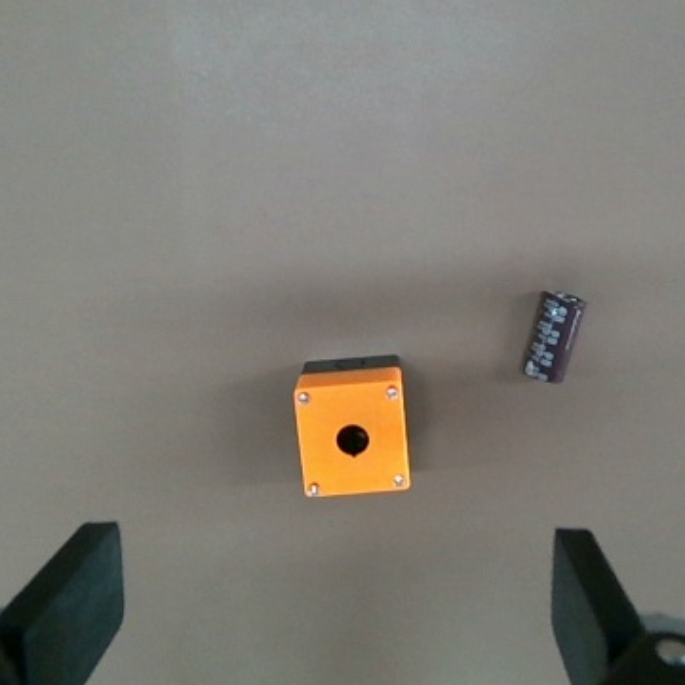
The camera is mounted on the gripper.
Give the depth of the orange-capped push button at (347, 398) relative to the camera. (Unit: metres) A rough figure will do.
0.49 m
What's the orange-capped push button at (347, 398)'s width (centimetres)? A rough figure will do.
7 cm
